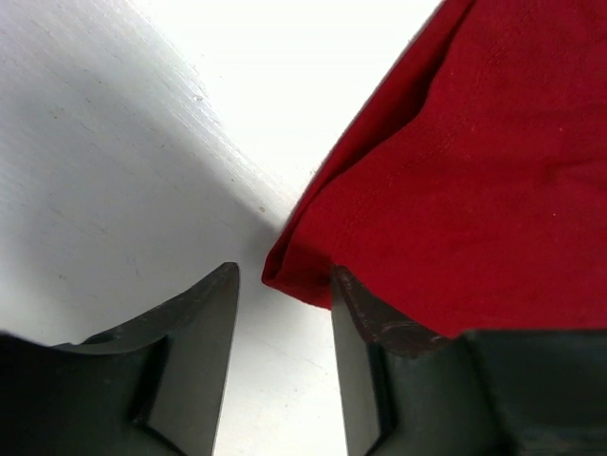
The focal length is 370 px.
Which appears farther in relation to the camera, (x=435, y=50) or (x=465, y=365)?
(x=435, y=50)

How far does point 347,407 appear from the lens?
0.106 meters

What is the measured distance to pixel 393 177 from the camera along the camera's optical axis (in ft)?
0.506

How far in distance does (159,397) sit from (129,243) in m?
0.085

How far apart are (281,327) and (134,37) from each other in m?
0.132

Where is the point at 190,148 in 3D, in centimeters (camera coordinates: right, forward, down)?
(-3.8, 13.2, -2.9)

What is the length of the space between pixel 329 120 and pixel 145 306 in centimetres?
10.6

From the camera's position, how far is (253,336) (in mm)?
178

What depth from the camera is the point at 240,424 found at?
0.667 ft

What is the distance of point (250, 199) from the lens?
0.480ft

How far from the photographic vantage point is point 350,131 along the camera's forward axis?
0.142 m

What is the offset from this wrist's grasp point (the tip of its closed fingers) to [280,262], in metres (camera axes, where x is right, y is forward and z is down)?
(-0.002, 0.011, -0.003)

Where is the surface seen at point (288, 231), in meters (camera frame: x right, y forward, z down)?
(-0.003, 0.155, 0.000)

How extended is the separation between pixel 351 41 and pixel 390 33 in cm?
1.5

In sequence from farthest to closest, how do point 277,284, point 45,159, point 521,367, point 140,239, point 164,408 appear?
point 277,284
point 140,239
point 45,159
point 164,408
point 521,367

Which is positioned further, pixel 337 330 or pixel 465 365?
pixel 337 330

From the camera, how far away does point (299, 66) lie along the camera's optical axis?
129 mm

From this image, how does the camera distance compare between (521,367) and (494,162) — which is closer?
(521,367)

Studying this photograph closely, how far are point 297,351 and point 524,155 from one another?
14.2cm

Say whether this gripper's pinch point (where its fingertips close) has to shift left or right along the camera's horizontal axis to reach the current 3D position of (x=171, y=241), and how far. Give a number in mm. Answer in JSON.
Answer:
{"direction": "left", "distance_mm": 44}

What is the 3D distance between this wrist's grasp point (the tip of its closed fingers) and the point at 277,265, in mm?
12

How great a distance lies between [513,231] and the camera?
18.7 centimetres

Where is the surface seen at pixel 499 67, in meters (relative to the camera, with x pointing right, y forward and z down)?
(0.079, 0.143, -0.063)

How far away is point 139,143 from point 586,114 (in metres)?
0.187

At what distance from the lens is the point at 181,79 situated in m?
0.121

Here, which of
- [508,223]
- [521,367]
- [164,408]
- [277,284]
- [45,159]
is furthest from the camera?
[508,223]

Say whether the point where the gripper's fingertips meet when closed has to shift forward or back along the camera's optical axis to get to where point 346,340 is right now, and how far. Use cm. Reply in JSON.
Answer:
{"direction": "back", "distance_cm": 4.4}
